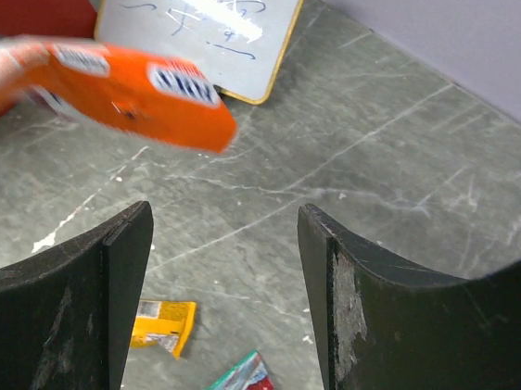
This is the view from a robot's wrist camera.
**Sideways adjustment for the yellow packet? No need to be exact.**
Left by 3 inches

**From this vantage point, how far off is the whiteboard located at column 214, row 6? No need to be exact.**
21 inches

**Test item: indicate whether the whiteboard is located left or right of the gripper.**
Left

